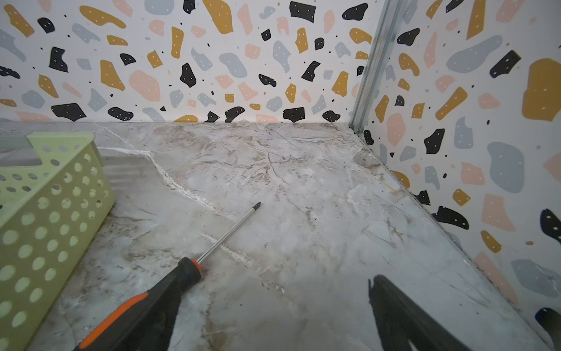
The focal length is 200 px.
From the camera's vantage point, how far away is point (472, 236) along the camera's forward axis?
281 millimetres

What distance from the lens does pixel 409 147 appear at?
384mm

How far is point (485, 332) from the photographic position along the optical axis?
6.79 inches

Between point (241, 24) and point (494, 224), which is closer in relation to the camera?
point (494, 224)

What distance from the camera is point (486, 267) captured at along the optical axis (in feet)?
0.87

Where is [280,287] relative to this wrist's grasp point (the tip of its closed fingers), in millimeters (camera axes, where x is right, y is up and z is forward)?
(6, -52, 94)

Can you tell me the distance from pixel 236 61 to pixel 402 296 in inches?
17.64

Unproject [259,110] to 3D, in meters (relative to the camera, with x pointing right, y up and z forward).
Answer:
(-0.040, 0.143, 0.478)

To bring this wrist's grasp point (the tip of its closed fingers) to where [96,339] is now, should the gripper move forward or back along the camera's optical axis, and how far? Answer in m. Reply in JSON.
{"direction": "back", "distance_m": 0.035}

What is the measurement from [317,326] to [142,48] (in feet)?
1.64

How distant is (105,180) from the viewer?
22.6 centimetres

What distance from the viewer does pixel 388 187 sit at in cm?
31.2

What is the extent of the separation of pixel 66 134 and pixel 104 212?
8.5 cm

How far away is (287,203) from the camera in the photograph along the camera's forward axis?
0.886 ft

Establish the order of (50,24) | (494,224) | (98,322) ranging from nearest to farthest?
(98,322)
(494,224)
(50,24)

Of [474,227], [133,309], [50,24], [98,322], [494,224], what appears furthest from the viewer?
[50,24]

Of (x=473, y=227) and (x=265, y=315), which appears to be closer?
(x=265, y=315)

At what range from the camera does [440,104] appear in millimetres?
322

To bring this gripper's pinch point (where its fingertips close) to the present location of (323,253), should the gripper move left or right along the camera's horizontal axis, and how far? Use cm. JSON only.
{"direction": "right", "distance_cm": 5.3}

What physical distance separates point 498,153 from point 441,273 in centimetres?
16.9

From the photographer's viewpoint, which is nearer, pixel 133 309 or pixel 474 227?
pixel 133 309

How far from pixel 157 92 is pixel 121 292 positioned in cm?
38.4

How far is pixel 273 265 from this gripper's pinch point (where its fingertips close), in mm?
116

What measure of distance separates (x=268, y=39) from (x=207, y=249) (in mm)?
385

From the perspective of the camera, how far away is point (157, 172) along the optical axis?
0.30 m

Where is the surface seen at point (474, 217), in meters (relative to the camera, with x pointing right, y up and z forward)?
(0.282, -0.058, 0.277)

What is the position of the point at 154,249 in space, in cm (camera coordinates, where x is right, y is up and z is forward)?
(-12.9, -7.5, 20.7)
